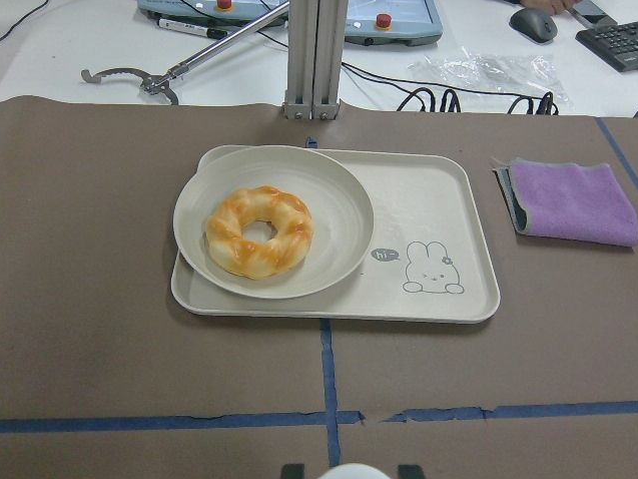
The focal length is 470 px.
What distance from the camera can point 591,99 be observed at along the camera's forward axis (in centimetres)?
86.2

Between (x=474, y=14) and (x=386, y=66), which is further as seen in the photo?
(x=474, y=14)

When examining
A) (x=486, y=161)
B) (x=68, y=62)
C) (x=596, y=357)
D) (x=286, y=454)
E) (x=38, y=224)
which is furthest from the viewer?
(x=68, y=62)

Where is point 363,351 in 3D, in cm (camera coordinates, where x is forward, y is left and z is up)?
(40.8, -3.9, -9.8)

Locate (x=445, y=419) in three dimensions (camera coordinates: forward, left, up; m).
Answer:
(0.376, -0.102, -0.145)

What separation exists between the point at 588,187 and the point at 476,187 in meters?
0.127

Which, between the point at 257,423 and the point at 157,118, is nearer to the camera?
the point at 257,423

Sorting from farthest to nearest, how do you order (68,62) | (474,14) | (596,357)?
1. (474,14)
2. (68,62)
3. (596,357)

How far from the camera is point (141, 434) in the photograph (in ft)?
1.157

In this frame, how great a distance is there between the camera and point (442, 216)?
51.2 cm

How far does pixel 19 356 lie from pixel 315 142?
0.379 meters

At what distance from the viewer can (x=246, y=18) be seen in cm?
91.1

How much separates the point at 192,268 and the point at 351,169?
0.717 feet

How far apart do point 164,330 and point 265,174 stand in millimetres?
204

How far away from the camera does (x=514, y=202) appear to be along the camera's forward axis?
529mm

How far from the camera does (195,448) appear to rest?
349 millimetres

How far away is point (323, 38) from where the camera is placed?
20.23 inches

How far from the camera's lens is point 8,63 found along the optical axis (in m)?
0.814

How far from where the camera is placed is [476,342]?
0.422 metres

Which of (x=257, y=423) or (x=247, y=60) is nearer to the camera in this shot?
(x=257, y=423)

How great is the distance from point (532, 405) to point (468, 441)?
0.068m

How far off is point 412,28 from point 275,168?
1.871ft

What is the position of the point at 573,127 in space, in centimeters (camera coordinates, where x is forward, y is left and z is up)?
(63.3, -34.6, 15.2)
